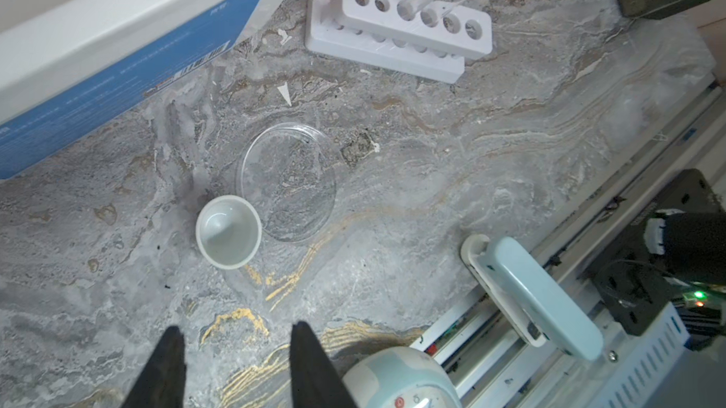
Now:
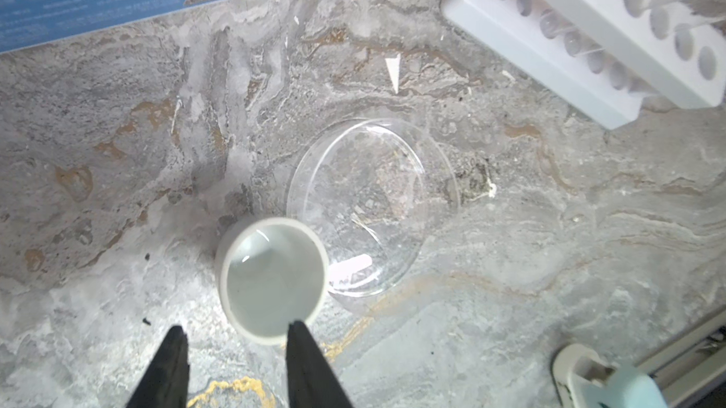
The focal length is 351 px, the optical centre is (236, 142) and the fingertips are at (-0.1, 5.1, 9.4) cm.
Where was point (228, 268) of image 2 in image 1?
[202, 240]
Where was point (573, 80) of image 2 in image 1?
[409, 62]
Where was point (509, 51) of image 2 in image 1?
[359, 57]
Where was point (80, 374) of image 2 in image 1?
[134, 328]
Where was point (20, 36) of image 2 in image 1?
[64, 142]
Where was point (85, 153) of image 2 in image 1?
[108, 196]
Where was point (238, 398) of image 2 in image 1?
[237, 323]
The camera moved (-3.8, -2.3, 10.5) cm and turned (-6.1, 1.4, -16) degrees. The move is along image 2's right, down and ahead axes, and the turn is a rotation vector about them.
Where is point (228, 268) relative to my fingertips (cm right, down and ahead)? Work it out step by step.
Match in image 1: (202, 240)
Lens distortion: small
Without the rotation = (202, 240) rotated by (6.1, -1.4, 16) degrees = (174, 187)
Parallax in y = 187 - 268 = -81 px
Pixels from centre = 187 - 142 = 45 px
Depth = (focal length * move down - pixels from centre * move ahead) / parallax = (351 * (-2.3) - 45 * 10.5) / (-81) = (-807.3 - 472.5) / (-81) = -1279.8 / (-81) = 15.8 cm
Right of the camera ~ -0.3 cm
Down from the camera ~ 5.3 cm
Offset = (right, down, depth) - fingertips = (-0.3, 5.3, 15.8) - (-0.1, 5.1, 9.4) = (-0.2, 0.2, 6.4) cm
Would the fingertips close on that exact spot? no
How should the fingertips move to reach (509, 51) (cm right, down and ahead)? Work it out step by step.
Match in image 1: (359, 57)
Lens distortion: small
Without the rotation = (359, 57) rotated by (6.1, -1.4, 16) degrees = (377, 55)
Parallax in x = 377 - 509 = -132 px
Pixels from centre = 377 - 236 = 141 px
Depth = (focal length * move right - pixels from centre * move ahead) / parallax = (351 * (-3.8) - 141 * 10.5) / (-132) = (-1333.8 - 1480.5) / (-132) = -2814.3 / (-132) = 21.3 cm
Right of the camera ~ 16.6 cm
Down from the camera ~ -5.2 cm
Offset = (right, down, depth) - fingertips = (16.6, -5.2, 21.3) - (-0.1, 5.1, 9.4) = (16.7, -10.3, 11.9) cm
Would the fingertips close on that exact spot? no
